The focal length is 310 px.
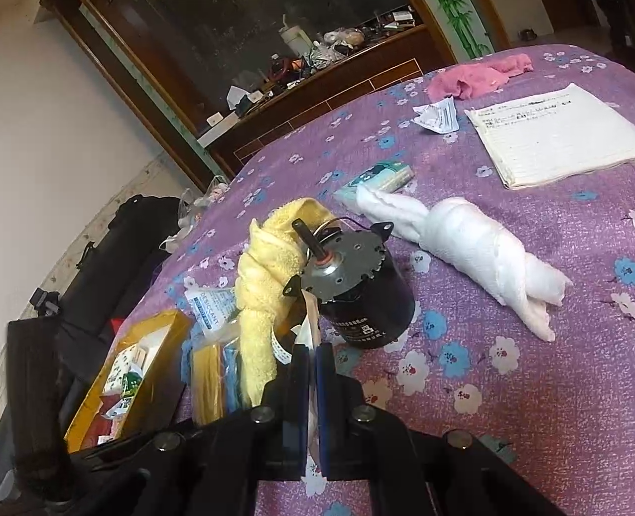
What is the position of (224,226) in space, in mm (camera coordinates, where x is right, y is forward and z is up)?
(-168, 535, 57)

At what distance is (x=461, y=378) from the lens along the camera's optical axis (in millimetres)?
142

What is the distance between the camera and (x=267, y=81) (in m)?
1.278

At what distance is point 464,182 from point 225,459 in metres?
0.278

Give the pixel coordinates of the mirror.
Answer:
(263, 2)

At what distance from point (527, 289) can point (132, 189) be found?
192.9cm

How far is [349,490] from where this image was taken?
5.01 inches

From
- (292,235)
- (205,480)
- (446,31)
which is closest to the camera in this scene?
(205,480)

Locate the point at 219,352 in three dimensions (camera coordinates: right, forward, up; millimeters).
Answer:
(-68, 198, -65)

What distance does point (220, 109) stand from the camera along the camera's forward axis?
4.831ft

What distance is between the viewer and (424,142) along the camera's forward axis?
35.1cm

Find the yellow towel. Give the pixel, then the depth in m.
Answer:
[259, 280], 0.201 m

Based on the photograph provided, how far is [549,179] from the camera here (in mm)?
191

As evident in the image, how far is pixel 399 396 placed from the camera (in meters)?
0.156

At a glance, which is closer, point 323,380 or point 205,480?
point 205,480

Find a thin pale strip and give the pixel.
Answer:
(308, 320)

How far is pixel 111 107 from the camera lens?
1469 millimetres

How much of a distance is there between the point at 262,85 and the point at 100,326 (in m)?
1.333

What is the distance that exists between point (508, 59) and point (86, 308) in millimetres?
1586
